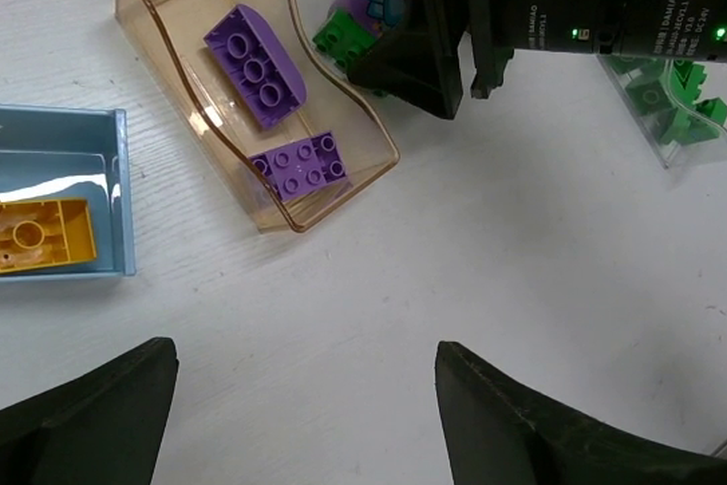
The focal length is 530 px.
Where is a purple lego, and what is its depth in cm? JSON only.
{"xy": [244, 43], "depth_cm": 30.8}
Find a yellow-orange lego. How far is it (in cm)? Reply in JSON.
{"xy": [27, 235], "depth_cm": 25.3}
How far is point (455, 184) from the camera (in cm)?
39.7
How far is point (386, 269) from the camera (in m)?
0.375
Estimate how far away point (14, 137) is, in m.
0.256
